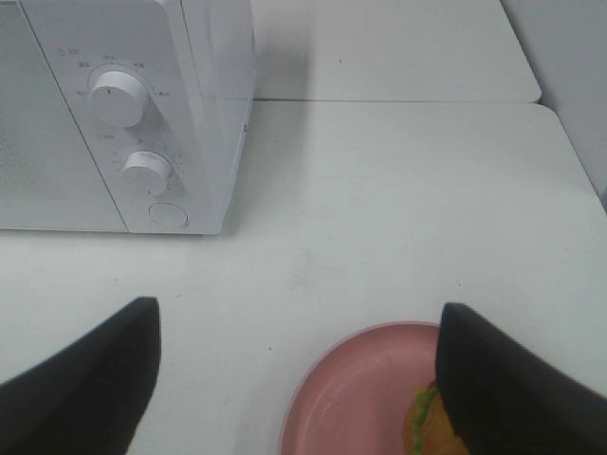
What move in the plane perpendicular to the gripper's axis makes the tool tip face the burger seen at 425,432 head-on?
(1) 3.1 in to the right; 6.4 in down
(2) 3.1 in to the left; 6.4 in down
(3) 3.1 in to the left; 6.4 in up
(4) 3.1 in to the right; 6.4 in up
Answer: (1) 3.1 in to the right; 6.4 in down
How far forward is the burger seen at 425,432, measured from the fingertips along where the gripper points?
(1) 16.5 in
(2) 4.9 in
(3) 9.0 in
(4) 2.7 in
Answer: (2) 4.9 in
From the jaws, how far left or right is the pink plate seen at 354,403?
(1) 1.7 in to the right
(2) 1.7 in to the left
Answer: (1) 1.7 in to the right
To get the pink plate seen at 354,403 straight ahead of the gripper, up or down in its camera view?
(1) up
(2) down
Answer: (2) down
